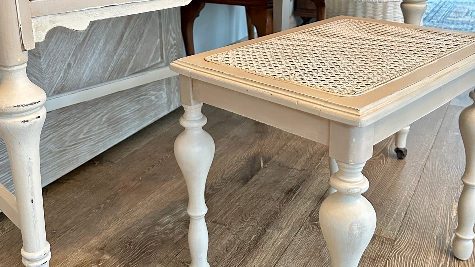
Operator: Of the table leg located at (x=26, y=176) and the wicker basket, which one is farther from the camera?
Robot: wicker basket
